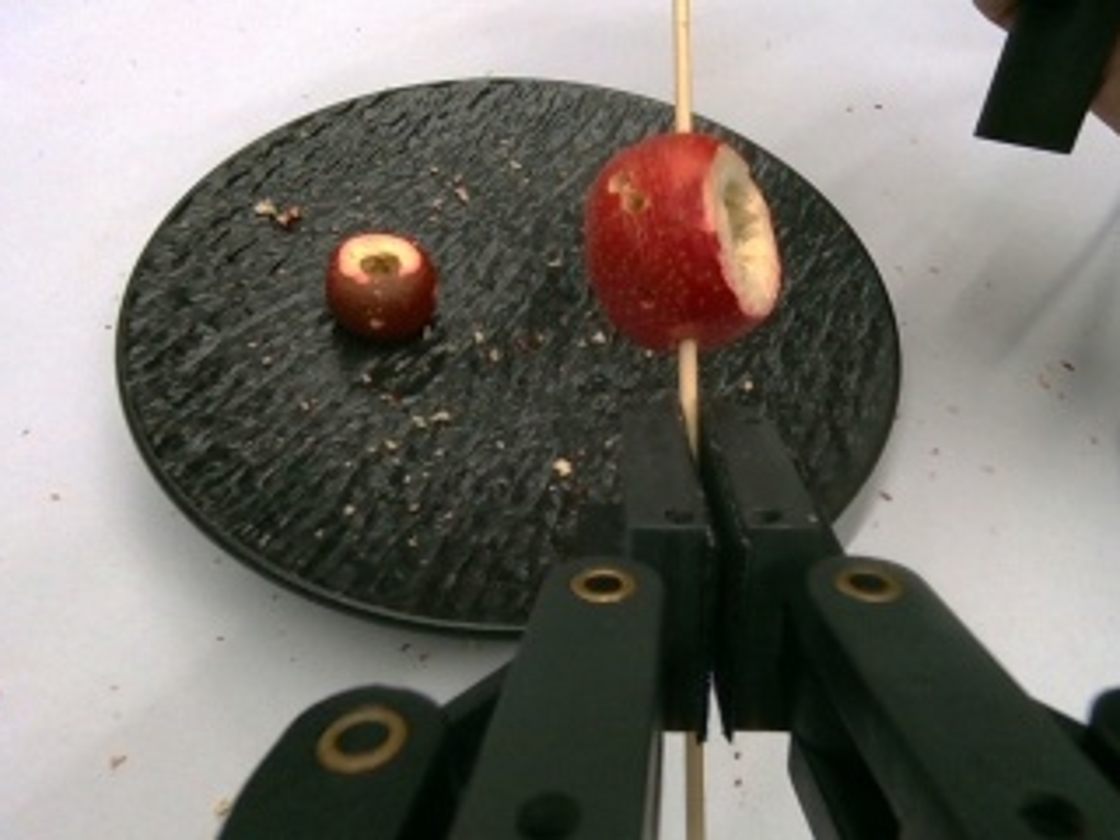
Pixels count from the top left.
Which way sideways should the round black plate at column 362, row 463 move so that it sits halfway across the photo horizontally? right
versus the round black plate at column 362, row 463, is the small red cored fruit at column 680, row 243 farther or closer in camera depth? closer
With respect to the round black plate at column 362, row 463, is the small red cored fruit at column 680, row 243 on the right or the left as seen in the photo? right
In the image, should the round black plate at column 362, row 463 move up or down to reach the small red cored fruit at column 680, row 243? up
